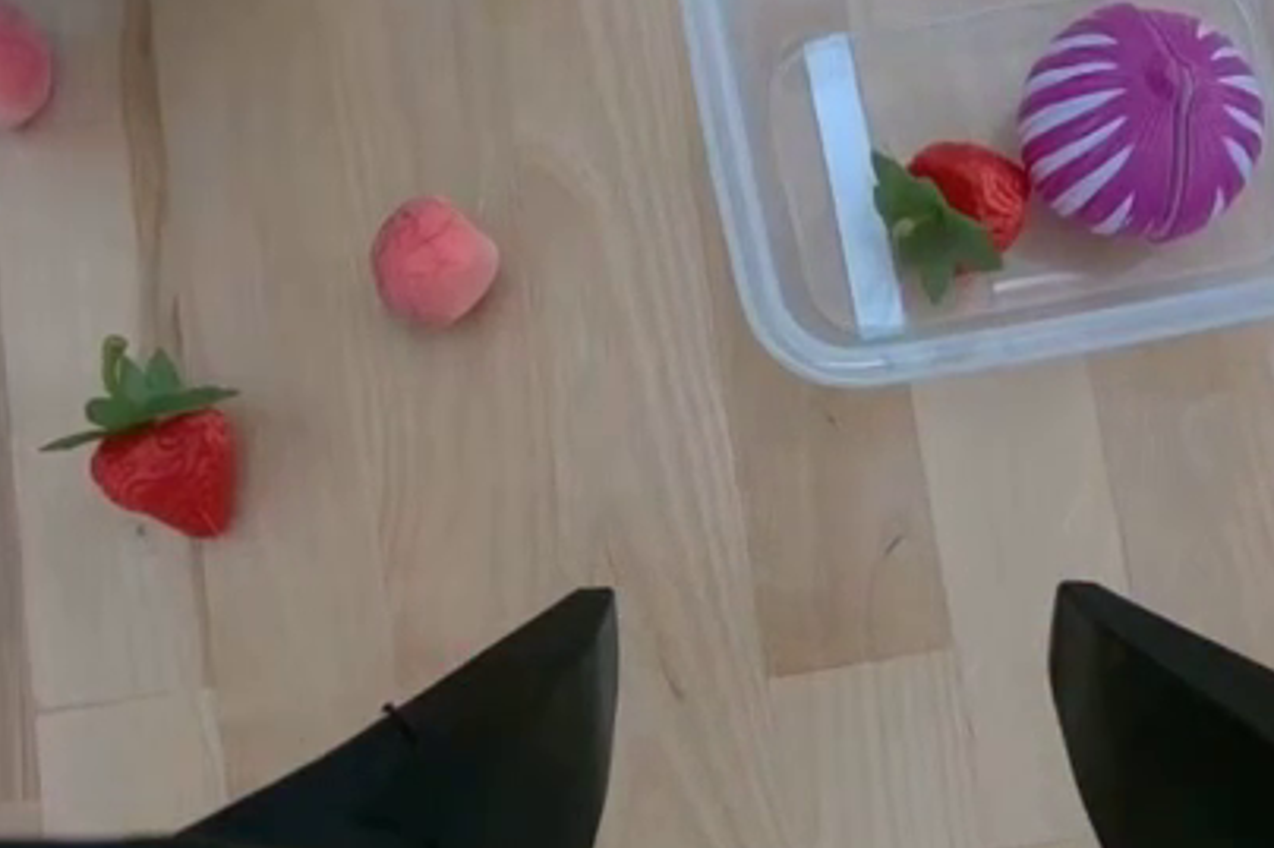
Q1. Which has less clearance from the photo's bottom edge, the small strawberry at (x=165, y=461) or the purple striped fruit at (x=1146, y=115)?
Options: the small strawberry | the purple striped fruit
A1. the small strawberry

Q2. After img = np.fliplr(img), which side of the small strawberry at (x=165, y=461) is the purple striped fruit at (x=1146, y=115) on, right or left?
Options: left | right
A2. left

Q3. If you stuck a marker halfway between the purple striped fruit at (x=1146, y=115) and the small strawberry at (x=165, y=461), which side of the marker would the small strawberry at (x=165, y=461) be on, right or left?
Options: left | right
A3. left

